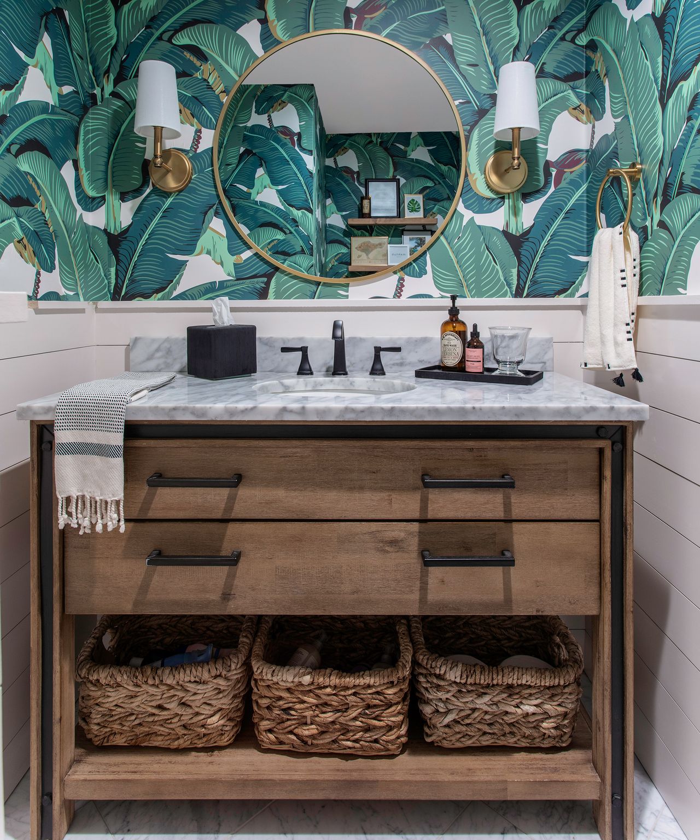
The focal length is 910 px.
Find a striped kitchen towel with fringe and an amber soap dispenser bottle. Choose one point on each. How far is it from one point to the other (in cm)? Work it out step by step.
Striped kitchen towel with fringe: pixel (95, 448), depth ≈ 161.6 cm
Amber soap dispenser bottle: pixel (453, 339), depth ≈ 208.3 cm
Offset across the image ≈ 72.5 cm
Depth offset = 208.3 − 161.6 = 46.7 cm
Straight-line distance = √(offset across the image² + depth offset²) = √(72.5² + 46.7²) = 86.2 cm
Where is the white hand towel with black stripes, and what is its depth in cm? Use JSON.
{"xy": [612, 303], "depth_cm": 191.3}
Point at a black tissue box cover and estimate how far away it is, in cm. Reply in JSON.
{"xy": [221, 351], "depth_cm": 202.4}
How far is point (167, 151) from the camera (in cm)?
220.1
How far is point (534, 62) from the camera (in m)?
2.153
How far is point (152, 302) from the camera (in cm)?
222.1
